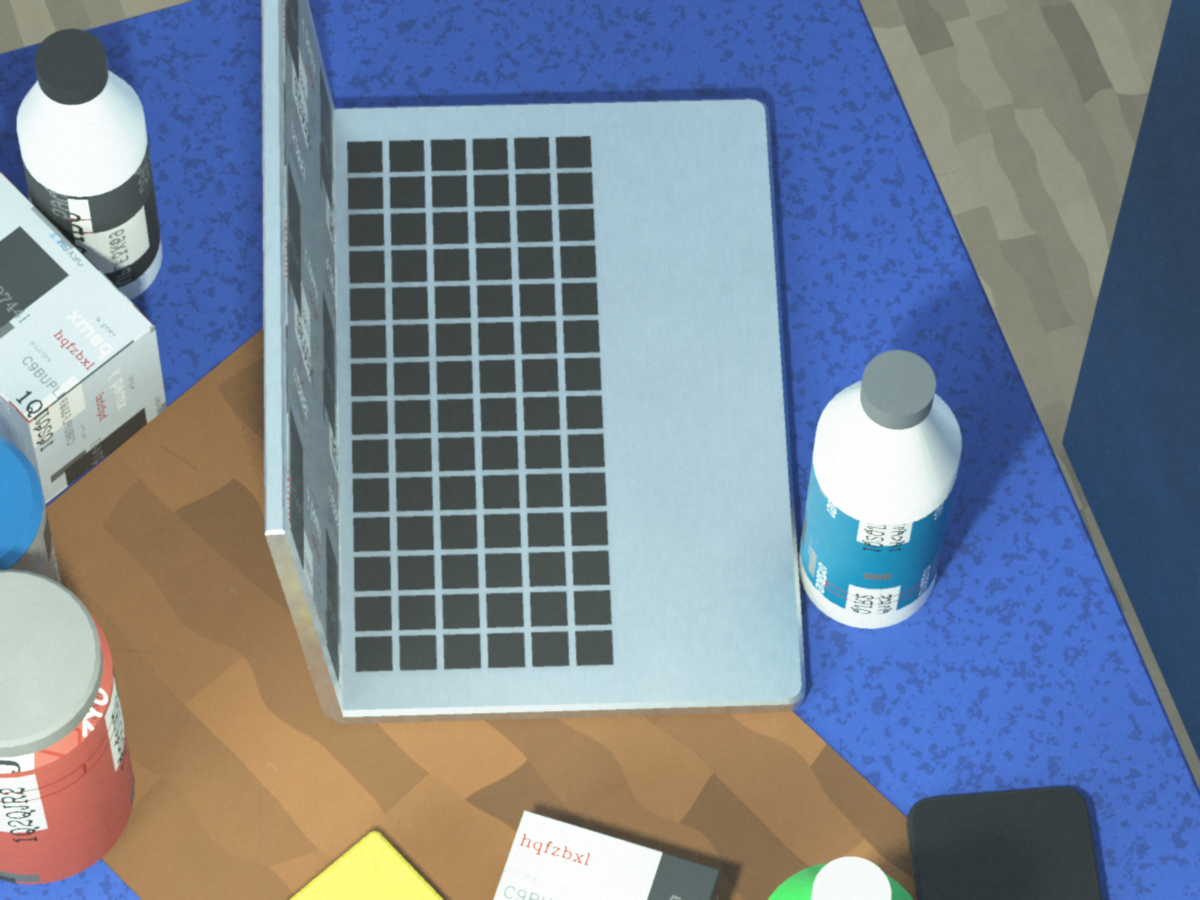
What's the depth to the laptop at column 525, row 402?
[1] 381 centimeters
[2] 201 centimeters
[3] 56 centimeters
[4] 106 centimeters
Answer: 2
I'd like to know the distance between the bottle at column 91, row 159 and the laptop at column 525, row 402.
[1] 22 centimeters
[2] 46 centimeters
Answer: 1
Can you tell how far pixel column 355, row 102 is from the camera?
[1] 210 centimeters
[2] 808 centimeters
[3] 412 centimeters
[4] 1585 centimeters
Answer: 1
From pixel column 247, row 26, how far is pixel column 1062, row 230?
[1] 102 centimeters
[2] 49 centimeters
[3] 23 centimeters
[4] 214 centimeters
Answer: 1
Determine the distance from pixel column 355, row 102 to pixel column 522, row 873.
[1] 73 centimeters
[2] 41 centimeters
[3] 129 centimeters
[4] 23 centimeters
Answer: 2
